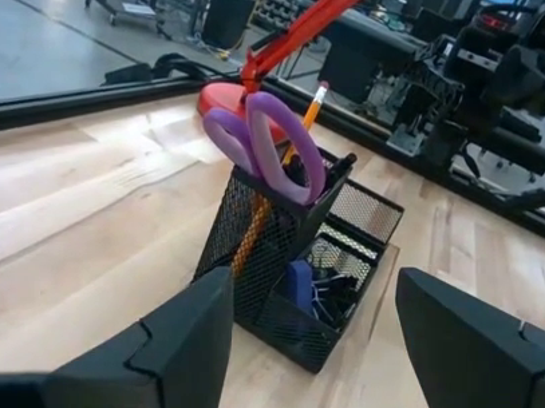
### Under 200 millimetres from the camera, the surface at x=166, y=317? Return JSON.
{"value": true}

### What distance separates the surface at x=141, y=54 from the camera in millimeters? Return JSON.
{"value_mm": 3325}

### Which is closer: the surface at x=208, y=332, the surface at x=31, y=197? Return JSON.
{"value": "surface at x=208, y=332"}

### Give me the range from the camera to the surface at x=19, y=233. Answer in millimeters. Return JSON.
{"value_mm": 323}

### is the camera less than 200 millimetres away from the surface at x=56, y=317
Return JSON.
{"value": false}

### How far is the surface at x=164, y=40 from where the picture was taken in millimeters? Return JSON.
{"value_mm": 3760}

